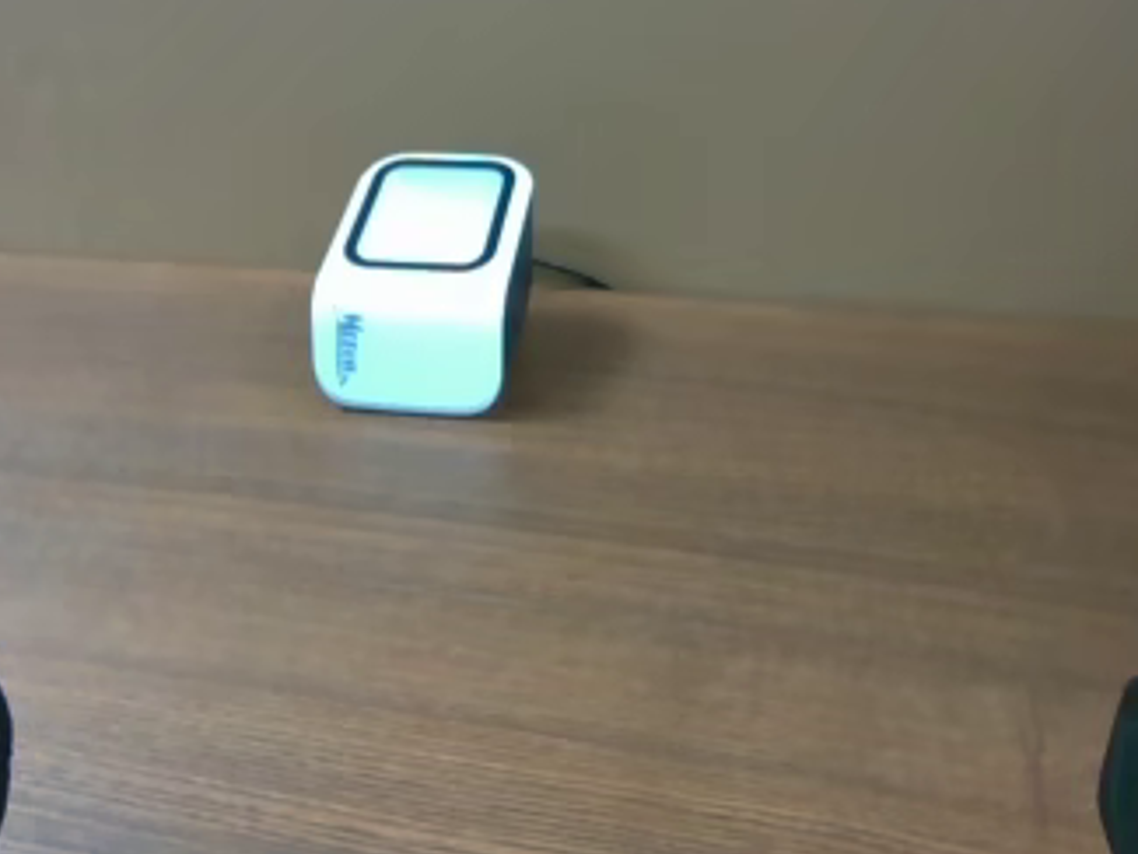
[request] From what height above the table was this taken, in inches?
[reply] 10.3 in.
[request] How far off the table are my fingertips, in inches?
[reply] 7.5 in.
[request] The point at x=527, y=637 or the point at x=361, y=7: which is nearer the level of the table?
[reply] The point at x=527, y=637.
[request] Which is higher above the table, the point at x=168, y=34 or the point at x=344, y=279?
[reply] The point at x=168, y=34.
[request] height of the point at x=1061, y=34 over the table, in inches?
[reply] 5.8 in.
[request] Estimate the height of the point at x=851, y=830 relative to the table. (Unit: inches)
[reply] 0.0 in.
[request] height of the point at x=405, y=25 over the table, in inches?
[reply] 5.8 in.
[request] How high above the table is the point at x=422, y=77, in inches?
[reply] 4.7 in.
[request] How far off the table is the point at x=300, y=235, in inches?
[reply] 0.9 in.
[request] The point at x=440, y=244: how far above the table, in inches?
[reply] 2.7 in.
